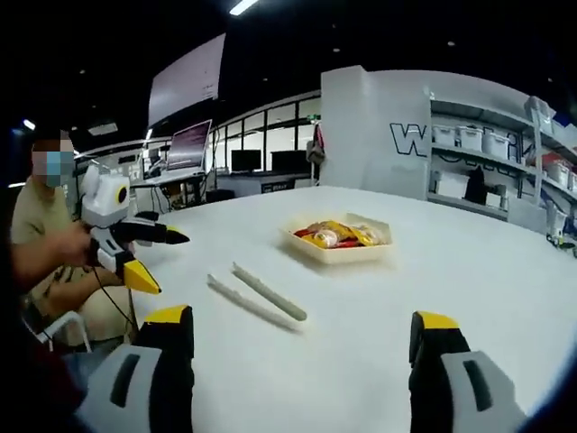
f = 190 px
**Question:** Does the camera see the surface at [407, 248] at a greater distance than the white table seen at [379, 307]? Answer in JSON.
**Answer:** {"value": true}

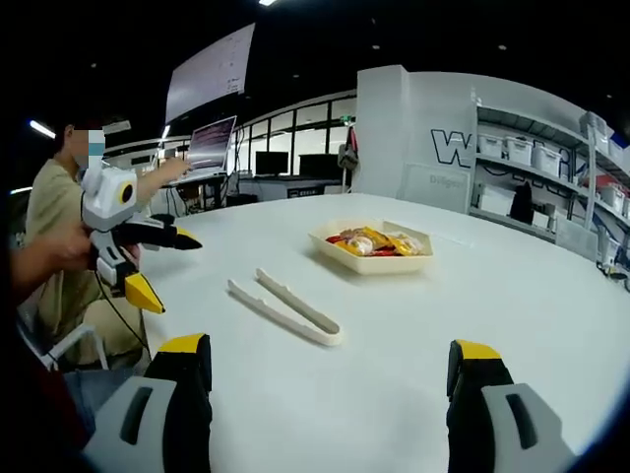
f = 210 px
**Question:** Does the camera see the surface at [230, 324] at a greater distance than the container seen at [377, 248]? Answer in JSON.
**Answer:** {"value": false}

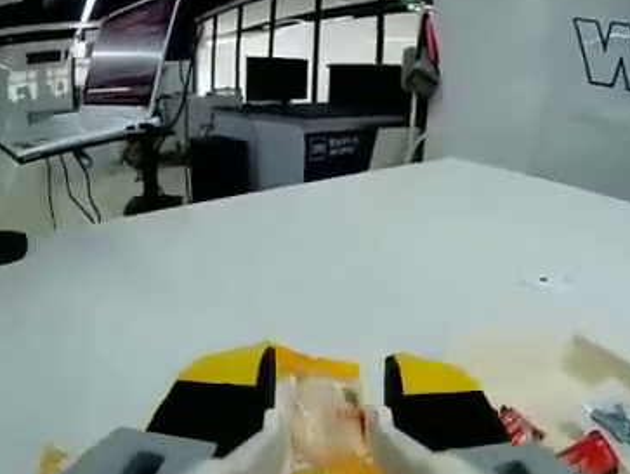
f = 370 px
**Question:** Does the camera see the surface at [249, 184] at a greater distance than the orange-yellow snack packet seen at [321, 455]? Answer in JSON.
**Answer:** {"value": true}

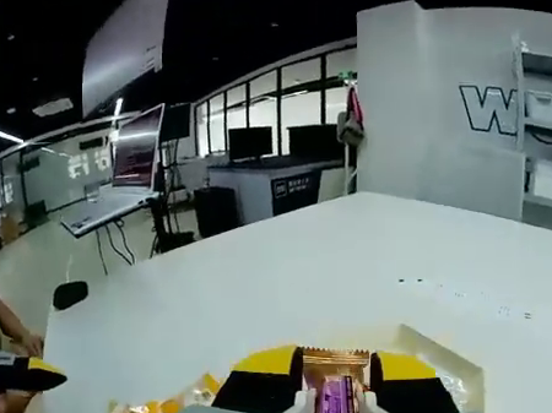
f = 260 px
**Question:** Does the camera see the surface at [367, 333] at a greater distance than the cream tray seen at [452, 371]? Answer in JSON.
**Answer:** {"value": true}

